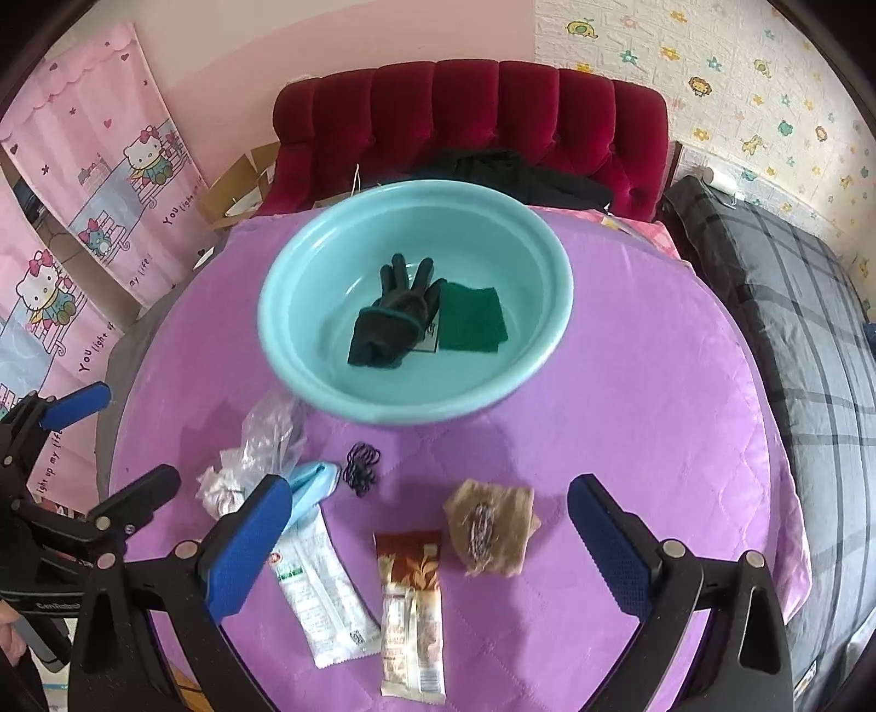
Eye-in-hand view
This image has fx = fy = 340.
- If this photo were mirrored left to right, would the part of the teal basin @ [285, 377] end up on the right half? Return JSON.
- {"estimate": "yes"}
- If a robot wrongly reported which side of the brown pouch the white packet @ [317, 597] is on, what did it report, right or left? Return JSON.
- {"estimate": "right"}
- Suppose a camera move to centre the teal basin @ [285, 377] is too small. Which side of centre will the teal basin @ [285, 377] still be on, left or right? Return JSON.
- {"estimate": "left"}
